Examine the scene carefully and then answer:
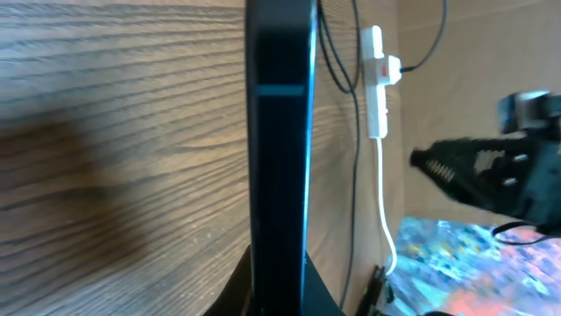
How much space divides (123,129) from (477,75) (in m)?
0.896

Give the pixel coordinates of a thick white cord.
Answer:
(381, 198)

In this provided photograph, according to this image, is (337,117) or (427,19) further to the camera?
(427,19)

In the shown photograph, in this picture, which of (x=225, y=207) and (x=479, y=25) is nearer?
(x=225, y=207)

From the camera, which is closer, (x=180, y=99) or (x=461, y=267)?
(x=180, y=99)

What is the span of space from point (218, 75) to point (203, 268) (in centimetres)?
13.7

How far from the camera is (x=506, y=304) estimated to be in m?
0.902

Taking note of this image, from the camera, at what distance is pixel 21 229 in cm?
11.3

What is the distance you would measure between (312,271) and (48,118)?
12.6 cm

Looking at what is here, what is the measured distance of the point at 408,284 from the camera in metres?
1.051

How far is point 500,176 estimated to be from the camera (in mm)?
239

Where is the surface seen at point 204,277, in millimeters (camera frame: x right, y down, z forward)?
(-53, 82, 196)

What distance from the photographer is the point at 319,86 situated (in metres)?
0.357

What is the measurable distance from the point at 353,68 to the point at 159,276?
1.399ft

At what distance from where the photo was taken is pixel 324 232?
37.3cm

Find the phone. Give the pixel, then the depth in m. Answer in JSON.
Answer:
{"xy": [280, 132], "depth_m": 0.049}

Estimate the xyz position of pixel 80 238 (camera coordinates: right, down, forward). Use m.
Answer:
(-0.093, 0.037, 0.131)

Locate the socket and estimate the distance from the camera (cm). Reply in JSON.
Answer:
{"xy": [377, 79], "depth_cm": 51.7}

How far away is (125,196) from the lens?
14.9 centimetres

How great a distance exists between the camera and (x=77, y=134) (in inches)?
5.10
